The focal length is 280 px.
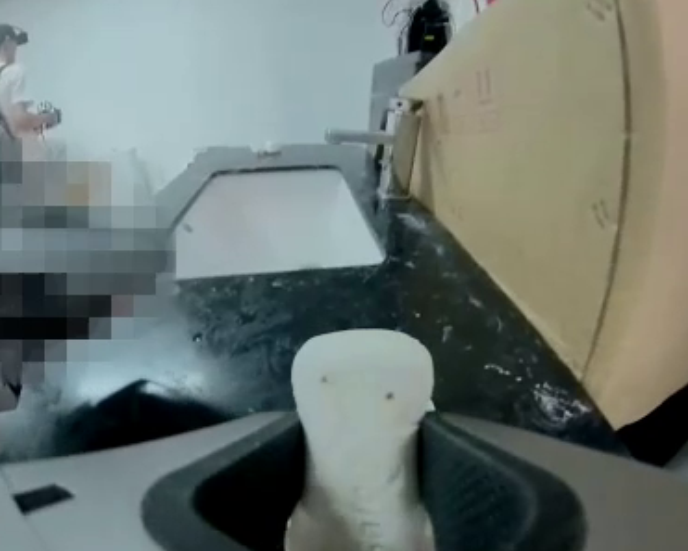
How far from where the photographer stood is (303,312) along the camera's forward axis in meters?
0.251

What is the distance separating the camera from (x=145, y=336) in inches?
8.57

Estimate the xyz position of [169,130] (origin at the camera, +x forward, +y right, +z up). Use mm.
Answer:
(2085, -1535, 1260)

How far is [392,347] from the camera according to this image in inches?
4.11

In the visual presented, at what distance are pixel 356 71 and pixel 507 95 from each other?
2.451m

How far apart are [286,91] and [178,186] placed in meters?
2.062

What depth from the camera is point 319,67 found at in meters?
2.013

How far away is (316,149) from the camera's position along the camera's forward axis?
2.709 ft

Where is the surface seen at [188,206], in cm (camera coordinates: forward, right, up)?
(46.6, -28.2, 12.4)

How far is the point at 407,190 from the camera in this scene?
1.587 ft

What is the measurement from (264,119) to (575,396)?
2.631 meters

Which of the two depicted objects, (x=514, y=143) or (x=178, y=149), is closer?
(x=514, y=143)

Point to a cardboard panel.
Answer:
[614,156]

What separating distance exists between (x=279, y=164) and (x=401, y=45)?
133.6 centimetres

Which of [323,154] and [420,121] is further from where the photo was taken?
[323,154]

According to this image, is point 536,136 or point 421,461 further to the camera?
point 536,136

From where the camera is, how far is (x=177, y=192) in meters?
0.515

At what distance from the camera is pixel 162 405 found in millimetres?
170
